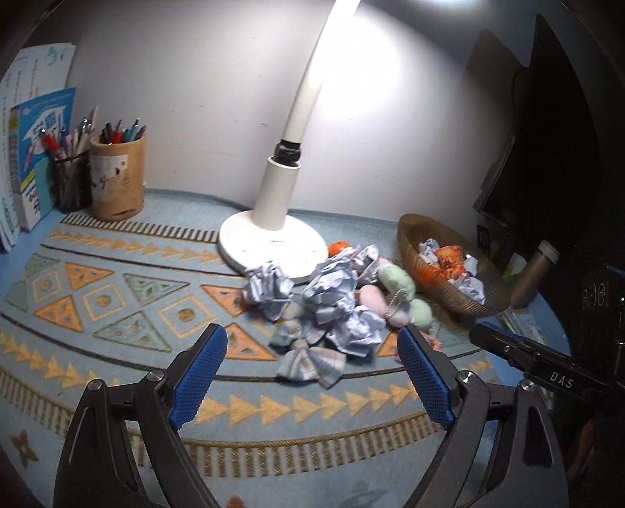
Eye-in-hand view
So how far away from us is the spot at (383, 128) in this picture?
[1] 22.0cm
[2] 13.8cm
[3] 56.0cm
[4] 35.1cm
4
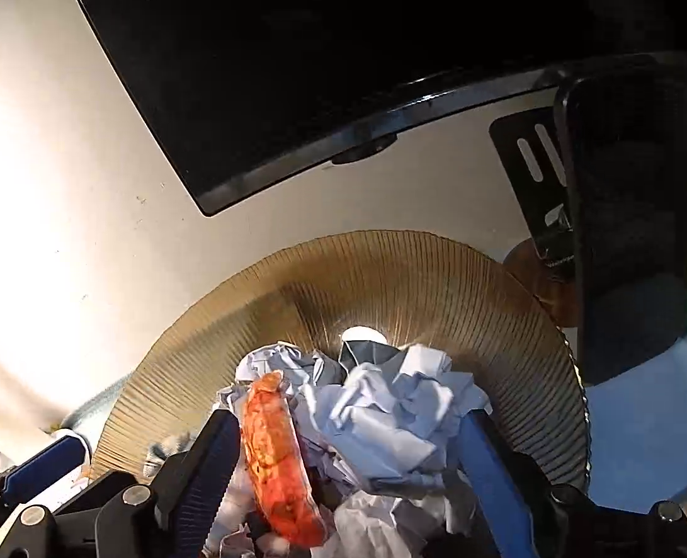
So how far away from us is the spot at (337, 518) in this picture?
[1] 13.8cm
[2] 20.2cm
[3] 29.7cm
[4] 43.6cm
1
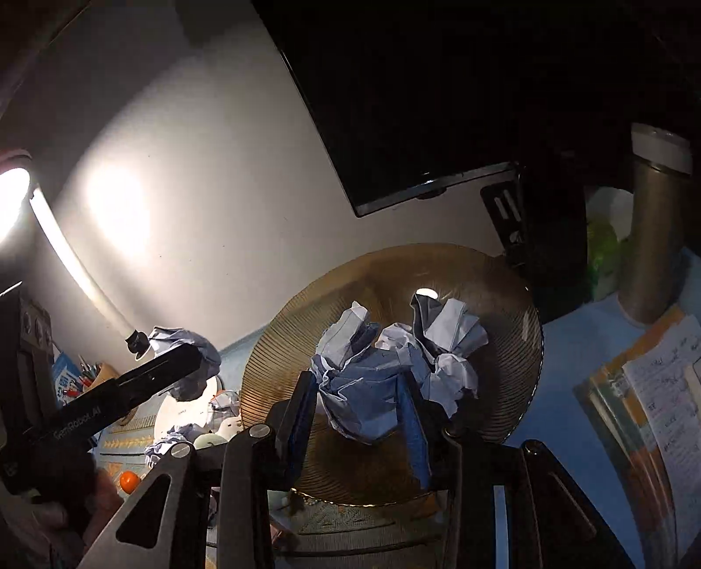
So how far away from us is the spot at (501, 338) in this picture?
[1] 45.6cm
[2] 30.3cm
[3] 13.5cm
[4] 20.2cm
4
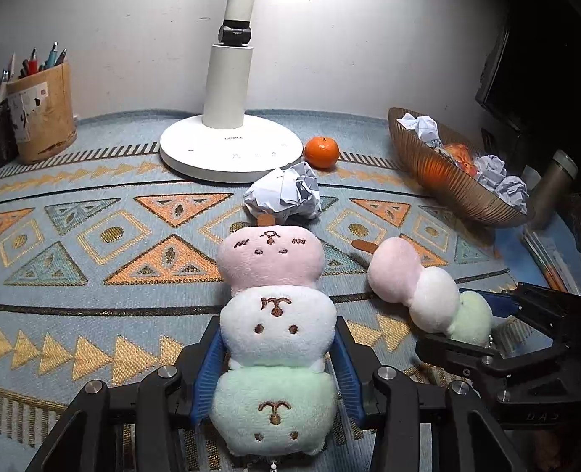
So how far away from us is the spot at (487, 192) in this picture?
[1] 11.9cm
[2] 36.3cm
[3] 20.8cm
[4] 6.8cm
3
